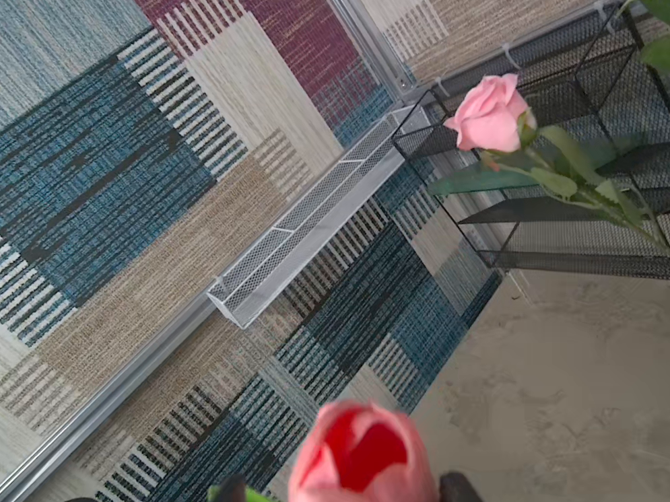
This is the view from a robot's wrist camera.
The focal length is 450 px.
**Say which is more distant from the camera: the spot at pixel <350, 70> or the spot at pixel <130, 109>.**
The spot at pixel <350, 70>.

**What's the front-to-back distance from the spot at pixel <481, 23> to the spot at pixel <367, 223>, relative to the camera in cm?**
18.8 cm.

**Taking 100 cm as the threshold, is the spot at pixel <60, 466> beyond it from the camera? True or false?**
False.

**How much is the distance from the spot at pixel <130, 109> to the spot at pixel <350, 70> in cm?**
37.5 cm.

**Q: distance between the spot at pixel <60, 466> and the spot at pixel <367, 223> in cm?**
57.8 cm.

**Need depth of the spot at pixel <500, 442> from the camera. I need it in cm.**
65.1 cm.

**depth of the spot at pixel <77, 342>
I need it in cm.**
62.8 cm.

